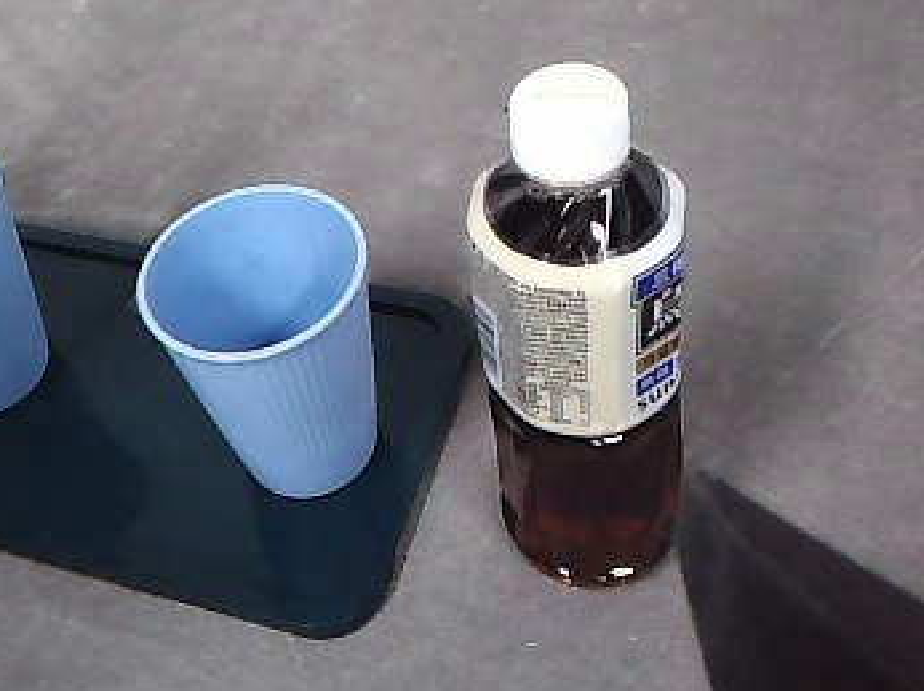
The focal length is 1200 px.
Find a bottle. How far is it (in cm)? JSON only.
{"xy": [580, 217], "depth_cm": 31.7}
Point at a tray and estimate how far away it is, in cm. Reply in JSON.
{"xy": [105, 478], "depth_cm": 49.5}
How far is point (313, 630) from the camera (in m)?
0.43
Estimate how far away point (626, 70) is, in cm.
61.3
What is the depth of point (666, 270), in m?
0.32
